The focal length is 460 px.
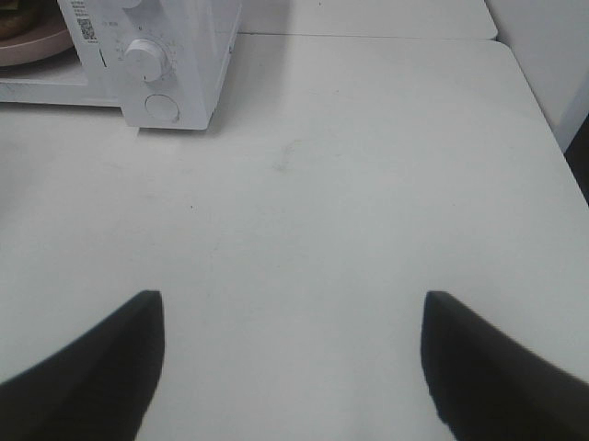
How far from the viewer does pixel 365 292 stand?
1.308ft

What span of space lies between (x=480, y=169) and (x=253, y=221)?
0.837ft

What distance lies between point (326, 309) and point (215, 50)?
0.326 metres

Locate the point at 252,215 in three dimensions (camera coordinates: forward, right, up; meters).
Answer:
(0.457, -0.042, -0.012)

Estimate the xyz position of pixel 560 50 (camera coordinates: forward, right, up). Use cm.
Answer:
(54.5, 31.1, 18.0)

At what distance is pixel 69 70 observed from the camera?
54.3 cm

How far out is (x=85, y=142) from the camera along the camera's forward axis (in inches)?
20.91

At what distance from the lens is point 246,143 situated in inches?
20.94

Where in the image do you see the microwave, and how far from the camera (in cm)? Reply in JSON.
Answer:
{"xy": [184, 55], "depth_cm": 45.2}

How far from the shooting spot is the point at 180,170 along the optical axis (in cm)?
50.2

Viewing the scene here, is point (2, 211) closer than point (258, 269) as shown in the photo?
No

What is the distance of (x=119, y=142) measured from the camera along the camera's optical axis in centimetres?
53.2

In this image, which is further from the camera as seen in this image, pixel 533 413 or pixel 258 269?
pixel 258 269

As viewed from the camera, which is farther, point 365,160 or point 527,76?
point 527,76

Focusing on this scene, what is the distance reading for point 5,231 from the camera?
44.4 centimetres

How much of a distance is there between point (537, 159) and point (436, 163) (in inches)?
4.45

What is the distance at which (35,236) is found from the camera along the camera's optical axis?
0.440 meters

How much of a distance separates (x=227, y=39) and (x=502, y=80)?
367 mm
